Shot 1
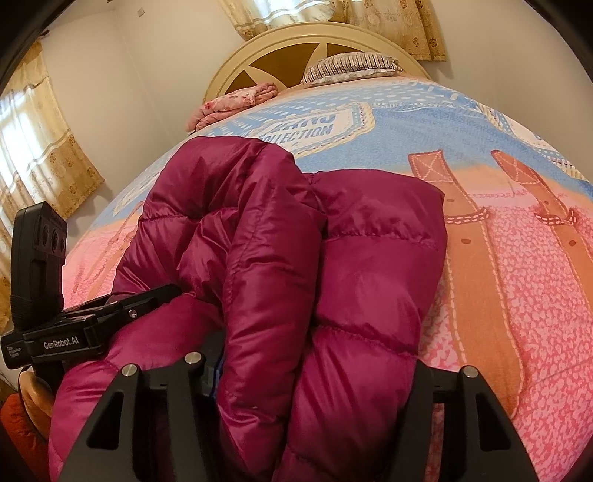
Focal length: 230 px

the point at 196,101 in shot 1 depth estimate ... 1.535 metres
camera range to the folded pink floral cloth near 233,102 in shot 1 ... 1.043 metres
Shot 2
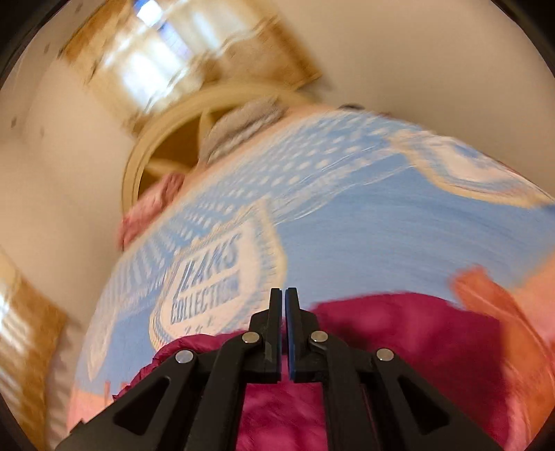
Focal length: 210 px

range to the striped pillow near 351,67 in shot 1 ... 0.908 metres
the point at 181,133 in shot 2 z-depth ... 1.242 metres
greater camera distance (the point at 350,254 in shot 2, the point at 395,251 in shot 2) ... the point at 350,254 in shot 2
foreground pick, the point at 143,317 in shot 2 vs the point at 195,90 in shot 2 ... the point at 143,317 in shot 2
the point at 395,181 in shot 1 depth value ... 0.106 metres
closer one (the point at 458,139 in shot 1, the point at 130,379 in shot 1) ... the point at 130,379 in shot 1
